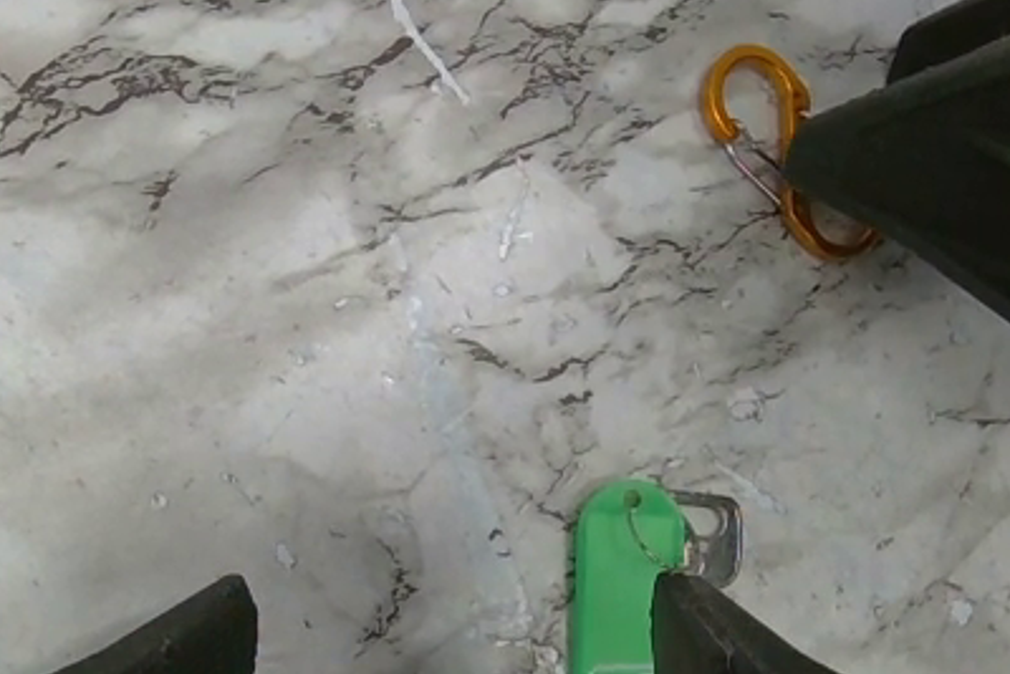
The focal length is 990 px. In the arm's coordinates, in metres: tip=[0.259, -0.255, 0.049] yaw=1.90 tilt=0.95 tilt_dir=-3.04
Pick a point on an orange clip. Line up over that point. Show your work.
Orange clip: pixel (791, 94)
Spot straight below the gripper: (400, 581)
Gap right in the picture ≈ 0.083 m
Gap up in the picture ≈ 0.101 m
Picture right, in the arm's axes = (cos(yaw), sin(yaw)) = (cos(1.90), sin(1.90)) = (-0.323, 0.946)
Picture up, in the arm's axes = (-sin(yaw), cos(yaw)) = (-0.946, -0.323)
Move = gap right * picture right + gap up * picture up = 0.083 * (-0.323, 0.946) + 0.101 * (-0.946, -0.323) = (-0.122, 0.046) m
New position = tip + move = (0.259, -0.255) + (-0.122, 0.046) = (0.137, -0.209) m
Distance to move = sqrt((-0.122)^2 + 0.046^2) = 0.130 m
Lined up before the move (within 0.02 m)? 0.130 >= 0.02, so no
